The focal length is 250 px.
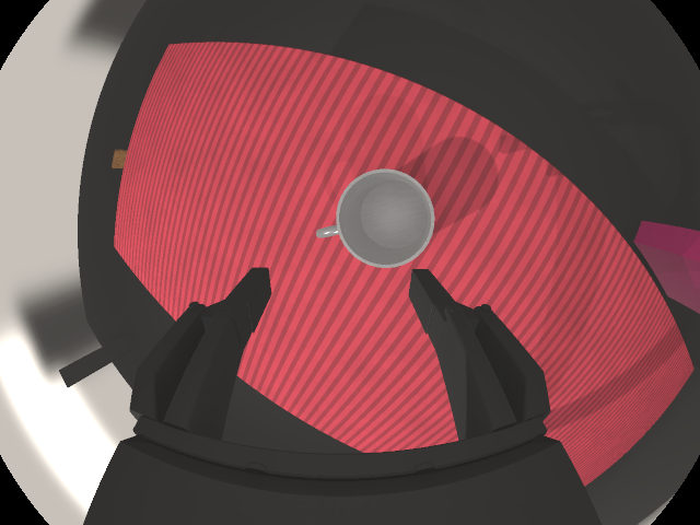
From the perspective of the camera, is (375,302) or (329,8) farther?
(329,8)

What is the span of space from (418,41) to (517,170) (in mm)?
1168

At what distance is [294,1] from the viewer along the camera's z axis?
0.919 m

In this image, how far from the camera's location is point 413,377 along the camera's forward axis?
0.343m

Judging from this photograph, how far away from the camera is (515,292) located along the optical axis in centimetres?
27.8

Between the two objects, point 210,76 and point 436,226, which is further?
point 210,76

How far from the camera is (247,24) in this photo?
1024 millimetres

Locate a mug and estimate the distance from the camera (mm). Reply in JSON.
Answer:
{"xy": [383, 219], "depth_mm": 301}

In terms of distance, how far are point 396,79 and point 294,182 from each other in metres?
0.198

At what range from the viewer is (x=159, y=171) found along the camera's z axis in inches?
15.63

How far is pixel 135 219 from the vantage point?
1.488 feet

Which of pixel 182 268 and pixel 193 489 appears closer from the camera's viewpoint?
pixel 193 489

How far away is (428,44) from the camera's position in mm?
848

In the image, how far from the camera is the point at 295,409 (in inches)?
16.79

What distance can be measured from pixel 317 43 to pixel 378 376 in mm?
1523

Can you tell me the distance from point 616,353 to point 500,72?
1.238 m

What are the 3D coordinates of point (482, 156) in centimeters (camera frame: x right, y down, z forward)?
(16.2, -12.9, 25.5)

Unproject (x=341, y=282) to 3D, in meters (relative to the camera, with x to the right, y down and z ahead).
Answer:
(-0.011, 0.028, 0.339)
